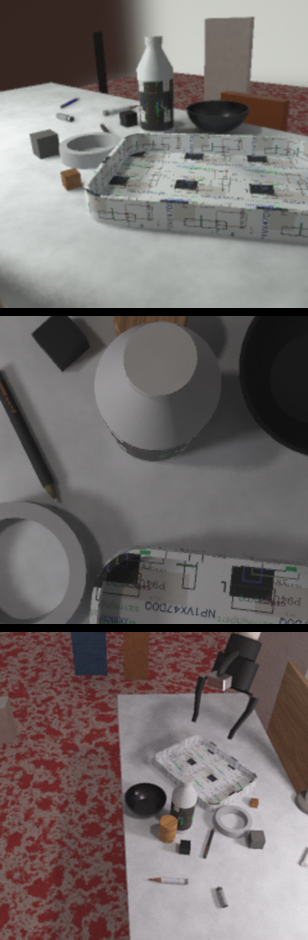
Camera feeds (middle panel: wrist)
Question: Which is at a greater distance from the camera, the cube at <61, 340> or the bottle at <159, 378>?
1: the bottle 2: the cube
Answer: 2: the cube

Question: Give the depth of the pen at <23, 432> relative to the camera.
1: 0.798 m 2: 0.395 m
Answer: 2: 0.395 m

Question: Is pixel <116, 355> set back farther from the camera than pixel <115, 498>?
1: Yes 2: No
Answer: 2: No

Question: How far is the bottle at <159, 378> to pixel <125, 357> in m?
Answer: 0.017 m

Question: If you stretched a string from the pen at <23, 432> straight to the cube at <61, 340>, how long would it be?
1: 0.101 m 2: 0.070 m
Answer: 2: 0.070 m

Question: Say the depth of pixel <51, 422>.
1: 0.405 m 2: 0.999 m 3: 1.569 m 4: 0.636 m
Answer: 1: 0.405 m

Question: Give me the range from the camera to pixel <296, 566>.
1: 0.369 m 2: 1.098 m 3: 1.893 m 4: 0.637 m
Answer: 1: 0.369 m

